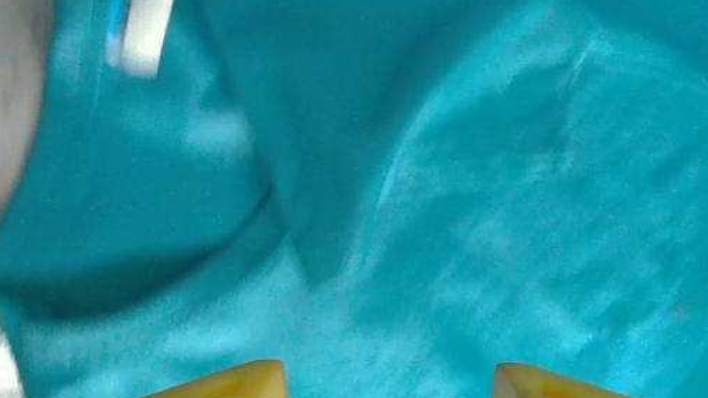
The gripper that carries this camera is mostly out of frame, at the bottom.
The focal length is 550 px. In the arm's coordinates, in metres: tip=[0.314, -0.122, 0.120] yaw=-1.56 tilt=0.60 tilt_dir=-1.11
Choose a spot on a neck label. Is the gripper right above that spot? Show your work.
Neck label: at (143, 12)
Where the gripper would land: (226, 237)
Offset right in the picture ≈ -0.018 m
Offset up in the picture ≈ 0.068 m
Picture right, in the arm's axes = (cos(yaw), sin(yaw)) = (cos(-1.56), sin(-1.56)) = (0.011, -1.000)
Picture up, in the arm's axes = (-sin(yaw), cos(yaw)) = (1.000, 0.011)
Move = offset right × picture right + offset up × picture up = -0.018 × (0.011, -1.000) + 0.068 × (1.000, 0.011) = (0.068, 0.019) m
New position = tip + move = (0.314, -0.122) + (0.068, 0.019) = (0.382, -0.103) m
Length of the move = √(0.068² + 0.019²) = 0.071 m
Lined up (within 0.02 m)? 0.071 ≥ 0.02, so no
